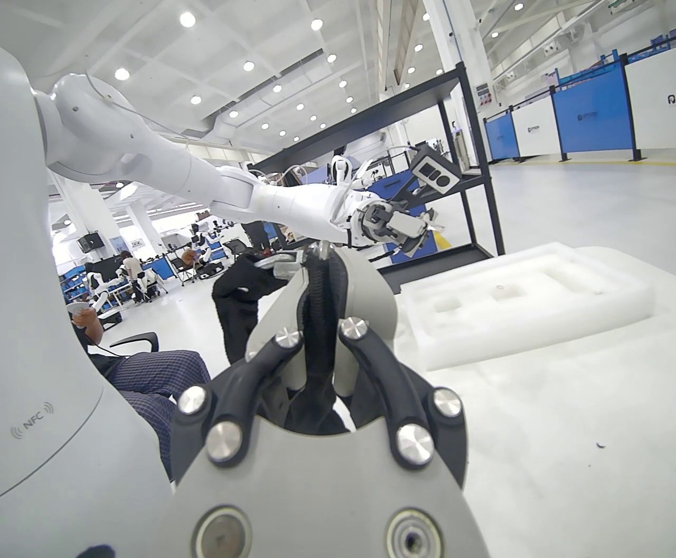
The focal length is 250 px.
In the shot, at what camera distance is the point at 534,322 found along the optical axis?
0.989 feet

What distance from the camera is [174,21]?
10.884 ft

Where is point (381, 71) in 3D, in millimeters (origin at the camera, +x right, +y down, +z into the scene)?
(1329, -4481, 5469)

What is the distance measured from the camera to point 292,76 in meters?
5.479

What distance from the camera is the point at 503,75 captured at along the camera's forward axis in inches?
184.72

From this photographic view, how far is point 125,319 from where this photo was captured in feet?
14.074

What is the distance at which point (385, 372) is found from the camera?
71 millimetres

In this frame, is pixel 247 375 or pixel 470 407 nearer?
pixel 247 375

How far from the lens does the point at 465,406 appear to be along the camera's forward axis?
0.282 metres

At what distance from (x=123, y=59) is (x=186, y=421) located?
5647 mm

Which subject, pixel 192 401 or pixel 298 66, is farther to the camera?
pixel 298 66

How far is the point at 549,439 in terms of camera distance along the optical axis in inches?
8.46

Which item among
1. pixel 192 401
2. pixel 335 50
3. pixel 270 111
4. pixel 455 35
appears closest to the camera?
pixel 192 401

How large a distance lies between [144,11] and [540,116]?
560.2 centimetres

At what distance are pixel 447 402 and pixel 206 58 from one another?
6.021m

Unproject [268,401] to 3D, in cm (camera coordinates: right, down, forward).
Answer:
(-1.7, 4.0, 7.6)

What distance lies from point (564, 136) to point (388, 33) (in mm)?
3640

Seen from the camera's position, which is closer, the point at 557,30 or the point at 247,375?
the point at 247,375

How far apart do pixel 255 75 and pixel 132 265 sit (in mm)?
4643

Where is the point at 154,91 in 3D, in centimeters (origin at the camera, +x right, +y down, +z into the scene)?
(-313.0, -334.8, 454.0)

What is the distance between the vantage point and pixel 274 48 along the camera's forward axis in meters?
4.609

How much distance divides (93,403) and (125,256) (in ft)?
19.430

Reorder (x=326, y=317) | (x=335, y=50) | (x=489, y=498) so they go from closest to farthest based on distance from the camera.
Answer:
(x=326, y=317)
(x=489, y=498)
(x=335, y=50)
